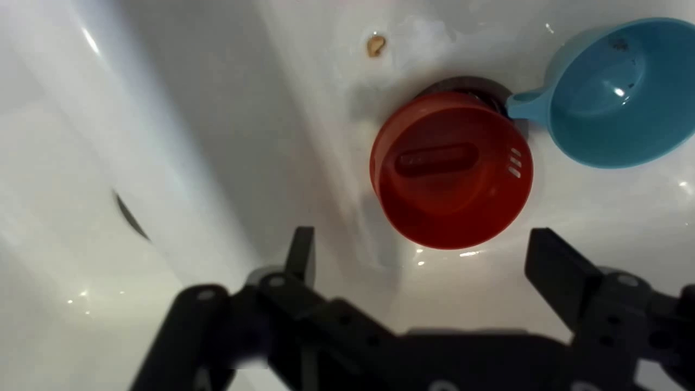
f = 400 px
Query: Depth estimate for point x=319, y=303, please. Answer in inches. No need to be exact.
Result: Approximately 4 inches.
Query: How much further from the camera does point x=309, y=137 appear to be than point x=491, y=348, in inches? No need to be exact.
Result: Approximately 10 inches.
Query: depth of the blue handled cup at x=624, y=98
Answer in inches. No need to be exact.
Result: Approximately 12 inches.
